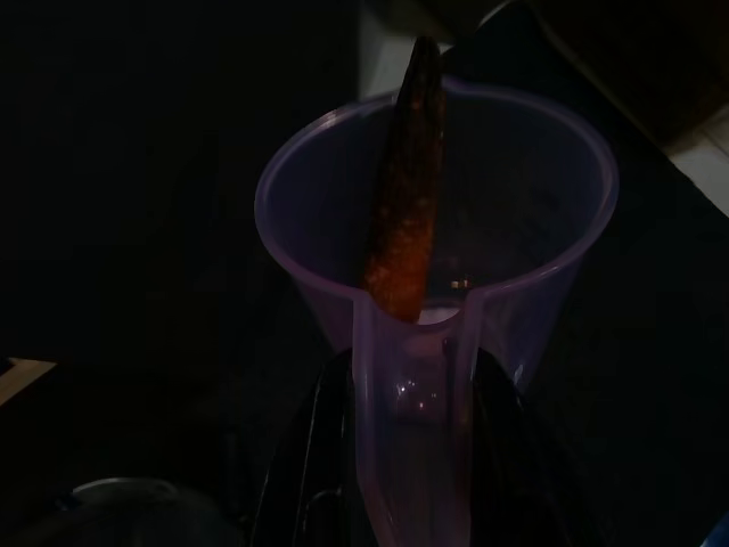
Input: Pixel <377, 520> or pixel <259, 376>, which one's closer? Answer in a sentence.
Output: It looks like pixel <377, 520> is nearer.
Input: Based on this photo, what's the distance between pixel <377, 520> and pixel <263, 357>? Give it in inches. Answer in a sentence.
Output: I'd say 19.6 inches.
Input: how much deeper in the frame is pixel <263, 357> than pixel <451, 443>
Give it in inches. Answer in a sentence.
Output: Pixel <263, 357> sits 19.0 inches further back.
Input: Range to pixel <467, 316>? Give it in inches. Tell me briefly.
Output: Around 3.7 inches.
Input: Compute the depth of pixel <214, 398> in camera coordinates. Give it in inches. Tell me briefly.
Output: Roughly 22.0 inches from the viewpoint.
